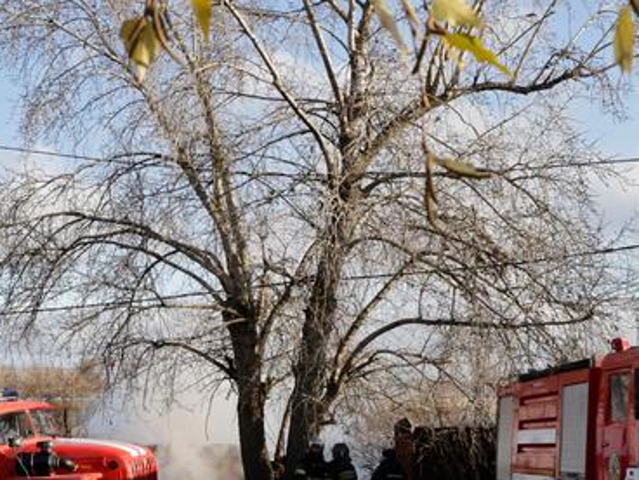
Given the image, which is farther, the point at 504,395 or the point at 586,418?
the point at 504,395

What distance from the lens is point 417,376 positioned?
17110 millimetres

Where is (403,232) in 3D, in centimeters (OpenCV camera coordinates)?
(106, -10, 1597)

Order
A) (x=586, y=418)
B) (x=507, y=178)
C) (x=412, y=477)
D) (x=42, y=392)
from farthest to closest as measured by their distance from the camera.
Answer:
(x=42, y=392) > (x=412, y=477) > (x=507, y=178) > (x=586, y=418)

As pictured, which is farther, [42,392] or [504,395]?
[42,392]

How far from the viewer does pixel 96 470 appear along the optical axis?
14.6 metres

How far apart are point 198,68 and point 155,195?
2351 millimetres

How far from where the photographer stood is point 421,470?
1853cm

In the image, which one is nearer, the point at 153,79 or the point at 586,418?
the point at 586,418

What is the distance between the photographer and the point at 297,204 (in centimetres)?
1586

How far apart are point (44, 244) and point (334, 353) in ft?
13.5

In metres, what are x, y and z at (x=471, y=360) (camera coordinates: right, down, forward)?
(2.02, 1.60, 16.72)

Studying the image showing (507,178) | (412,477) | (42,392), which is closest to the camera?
(507,178)

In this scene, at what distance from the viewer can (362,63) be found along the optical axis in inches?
661

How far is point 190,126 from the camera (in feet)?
54.0

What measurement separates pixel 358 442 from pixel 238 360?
2.49 m

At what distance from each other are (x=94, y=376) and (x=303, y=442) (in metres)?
3.06

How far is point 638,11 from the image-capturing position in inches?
71.8

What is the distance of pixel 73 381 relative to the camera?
22549mm

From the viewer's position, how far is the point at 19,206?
55.5 feet

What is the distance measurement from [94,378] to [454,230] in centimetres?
554

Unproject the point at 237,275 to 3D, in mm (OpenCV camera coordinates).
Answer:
(-1118, 483, 17141)

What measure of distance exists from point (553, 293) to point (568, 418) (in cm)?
320
